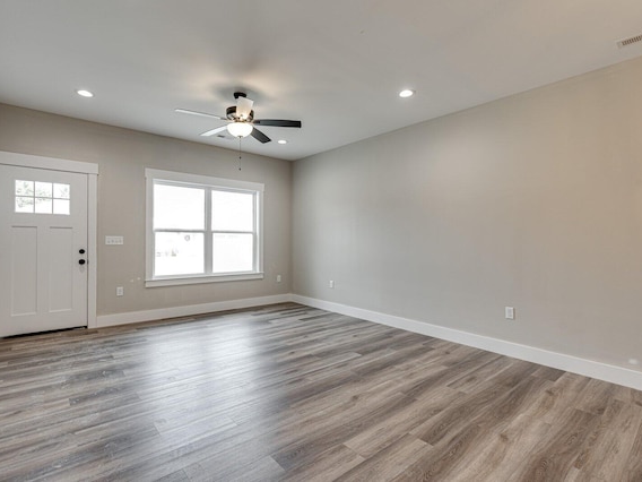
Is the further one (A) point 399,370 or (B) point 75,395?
(A) point 399,370

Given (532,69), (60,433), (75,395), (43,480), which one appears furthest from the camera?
(532,69)

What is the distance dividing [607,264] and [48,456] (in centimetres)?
438

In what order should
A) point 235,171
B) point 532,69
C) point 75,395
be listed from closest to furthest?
point 75,395, point 532,69, point 235,171

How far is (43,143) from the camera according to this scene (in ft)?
13.7

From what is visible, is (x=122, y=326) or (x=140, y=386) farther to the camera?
(x=122, y=326)

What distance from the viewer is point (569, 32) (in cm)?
253

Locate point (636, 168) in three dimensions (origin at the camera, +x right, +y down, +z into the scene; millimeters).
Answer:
(2680, -619, 2905)

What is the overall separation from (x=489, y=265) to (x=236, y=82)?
11.0 ft

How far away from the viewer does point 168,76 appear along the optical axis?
3.20 meters

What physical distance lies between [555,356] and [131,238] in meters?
5.40

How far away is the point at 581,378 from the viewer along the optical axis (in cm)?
307

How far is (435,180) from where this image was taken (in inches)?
171

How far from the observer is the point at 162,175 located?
5.07 metres

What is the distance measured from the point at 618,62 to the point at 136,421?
4758 millimetres

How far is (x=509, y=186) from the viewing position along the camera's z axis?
3.67 metres

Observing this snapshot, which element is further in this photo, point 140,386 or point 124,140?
point 124,140

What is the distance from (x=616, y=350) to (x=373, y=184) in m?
3.29

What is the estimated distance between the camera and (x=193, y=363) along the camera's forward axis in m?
3.25

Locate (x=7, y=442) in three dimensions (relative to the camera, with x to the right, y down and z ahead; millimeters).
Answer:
(-1872, 1204, 1966)

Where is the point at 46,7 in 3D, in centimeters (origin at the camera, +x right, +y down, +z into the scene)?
(-187, -159, 225)

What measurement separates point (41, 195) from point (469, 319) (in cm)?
549

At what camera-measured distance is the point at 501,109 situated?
12.2 ft
